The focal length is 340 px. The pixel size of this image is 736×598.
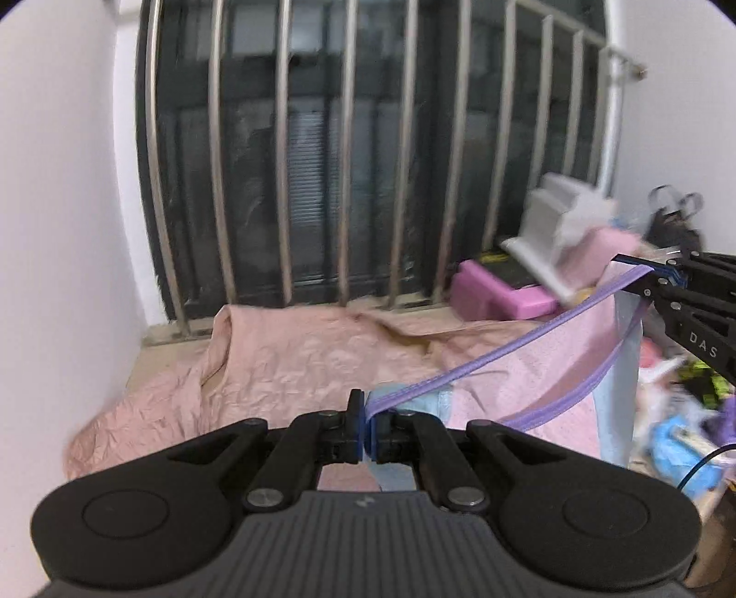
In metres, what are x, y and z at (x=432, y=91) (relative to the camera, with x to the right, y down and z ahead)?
(0.163, -0.554, 0.723)

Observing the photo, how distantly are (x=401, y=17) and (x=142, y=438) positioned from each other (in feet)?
3.381

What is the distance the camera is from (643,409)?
0.437 meters

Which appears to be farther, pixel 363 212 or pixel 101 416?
pixel 363 212

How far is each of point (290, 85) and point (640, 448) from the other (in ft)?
3.342

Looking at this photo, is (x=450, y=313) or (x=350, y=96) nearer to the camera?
(x=350, y=96)

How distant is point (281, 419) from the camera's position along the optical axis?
56.1cm

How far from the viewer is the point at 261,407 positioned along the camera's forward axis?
58.4cm

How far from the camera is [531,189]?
32.72 inches

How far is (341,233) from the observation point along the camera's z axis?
756 millimetres

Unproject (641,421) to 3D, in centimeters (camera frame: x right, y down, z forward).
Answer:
(48.3, 19.1, 44.1)

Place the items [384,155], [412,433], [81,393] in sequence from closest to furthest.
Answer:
[412,433]
[81,393]
[384,155]

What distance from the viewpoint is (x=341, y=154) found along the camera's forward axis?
26.01 inches

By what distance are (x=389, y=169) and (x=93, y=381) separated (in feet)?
2.570

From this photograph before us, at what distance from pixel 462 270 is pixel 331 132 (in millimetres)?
475

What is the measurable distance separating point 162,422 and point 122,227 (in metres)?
0.474

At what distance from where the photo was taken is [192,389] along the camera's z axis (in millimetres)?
538

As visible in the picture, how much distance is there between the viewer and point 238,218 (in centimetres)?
69.4

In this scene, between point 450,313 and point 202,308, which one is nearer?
point 202,308

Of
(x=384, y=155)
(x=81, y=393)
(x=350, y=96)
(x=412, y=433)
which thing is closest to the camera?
(x=412, y=433)

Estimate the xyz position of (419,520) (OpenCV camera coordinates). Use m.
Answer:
(0.009, 0.037, 0.053)

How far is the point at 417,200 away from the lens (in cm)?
86.5

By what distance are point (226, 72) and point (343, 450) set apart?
0.776 metres
